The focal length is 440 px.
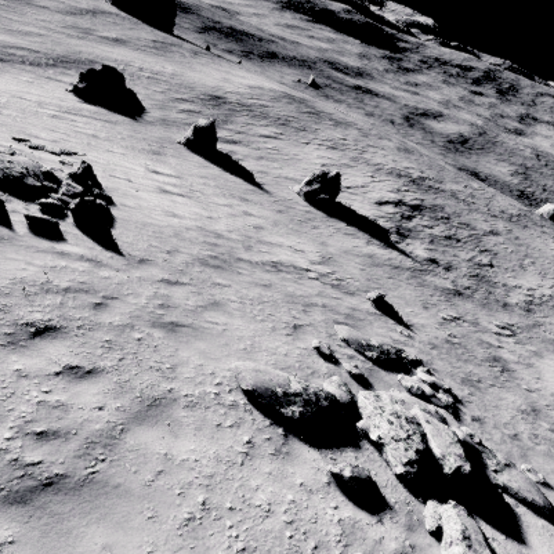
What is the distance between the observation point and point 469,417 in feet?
35.9

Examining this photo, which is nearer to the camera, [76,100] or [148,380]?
[148,380]

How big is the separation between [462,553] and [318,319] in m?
7.05

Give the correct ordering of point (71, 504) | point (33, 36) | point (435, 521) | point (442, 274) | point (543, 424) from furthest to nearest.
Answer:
point (33, 36)
point (442, 274)
point (543, 424)
point (435, 521)
point (71, 504)

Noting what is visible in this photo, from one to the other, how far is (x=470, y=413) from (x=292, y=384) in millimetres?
5899

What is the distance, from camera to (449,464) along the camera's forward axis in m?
7.65

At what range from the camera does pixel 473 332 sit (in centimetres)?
1840

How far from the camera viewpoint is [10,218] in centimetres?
991

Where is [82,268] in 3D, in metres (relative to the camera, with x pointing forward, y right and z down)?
(9.18, -4.04, -0.18)

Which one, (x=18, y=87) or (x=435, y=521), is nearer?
(x=435, y=521)

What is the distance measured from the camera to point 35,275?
8197 mm

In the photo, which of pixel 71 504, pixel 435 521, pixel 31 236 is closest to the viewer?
pixel 71 504

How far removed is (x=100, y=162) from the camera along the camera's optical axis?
62.8ft

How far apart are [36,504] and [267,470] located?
2835mm

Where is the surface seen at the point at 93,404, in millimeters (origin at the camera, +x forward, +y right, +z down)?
(5901, -2439, 1682)

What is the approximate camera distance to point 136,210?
14.5 meters

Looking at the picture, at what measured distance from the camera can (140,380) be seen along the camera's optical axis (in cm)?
675

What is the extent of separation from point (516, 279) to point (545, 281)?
3.49 metres

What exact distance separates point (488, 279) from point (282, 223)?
14.0 metres

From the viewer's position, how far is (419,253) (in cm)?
2645

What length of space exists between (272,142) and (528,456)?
32.1 meters

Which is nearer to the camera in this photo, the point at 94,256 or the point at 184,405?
the point at 184,405

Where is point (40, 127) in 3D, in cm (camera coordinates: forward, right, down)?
(2167, -1161, -736)
